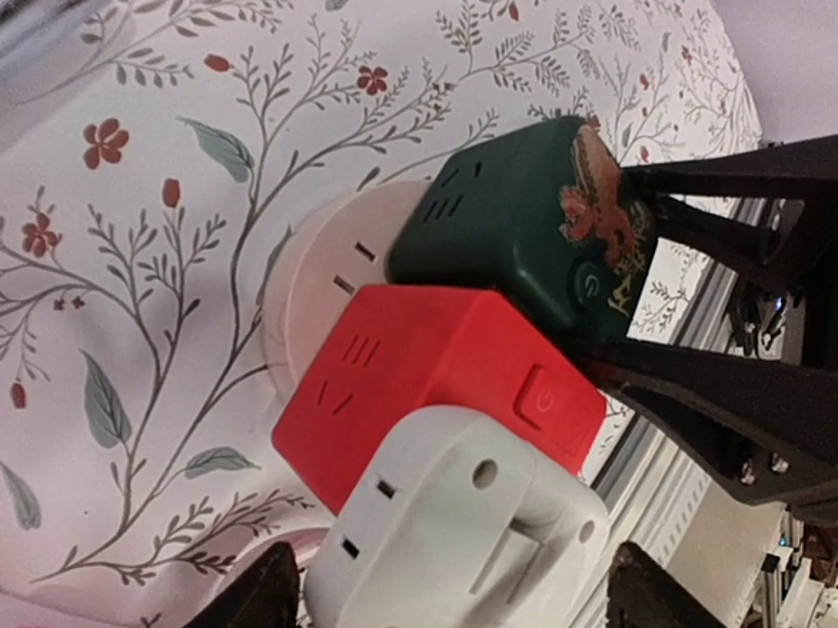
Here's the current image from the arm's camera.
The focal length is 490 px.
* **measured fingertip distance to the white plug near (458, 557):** 1.6 centimeters
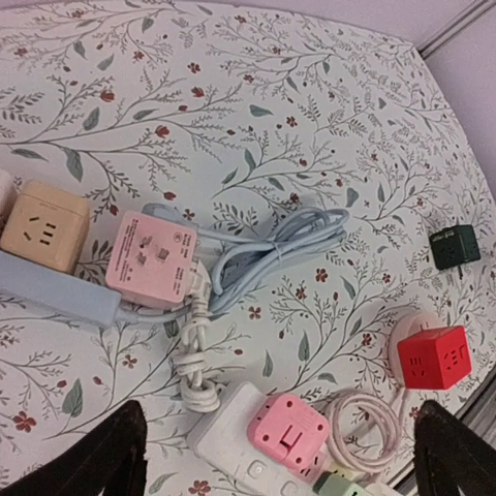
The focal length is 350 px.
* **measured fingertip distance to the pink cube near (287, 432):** 20.7 centimeters
